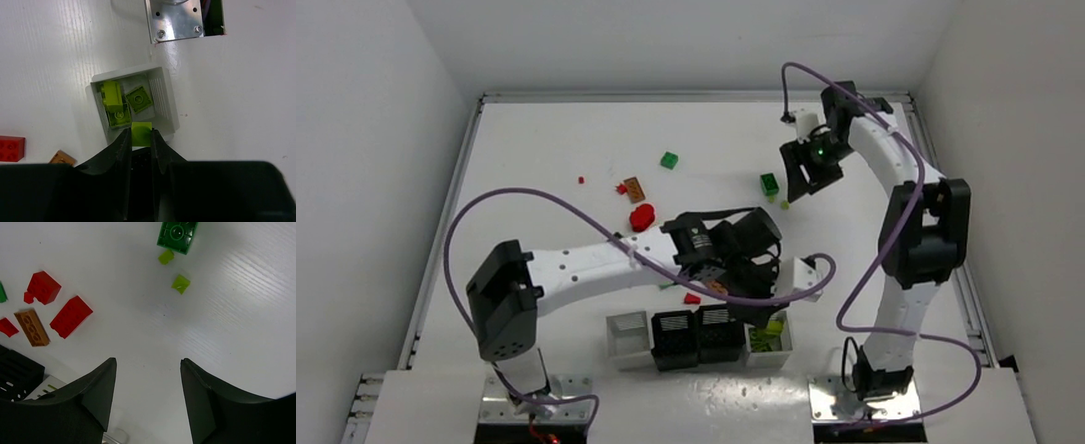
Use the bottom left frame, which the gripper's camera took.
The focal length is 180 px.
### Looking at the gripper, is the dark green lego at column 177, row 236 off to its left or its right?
right

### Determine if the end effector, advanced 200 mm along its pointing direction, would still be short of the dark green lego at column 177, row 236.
no

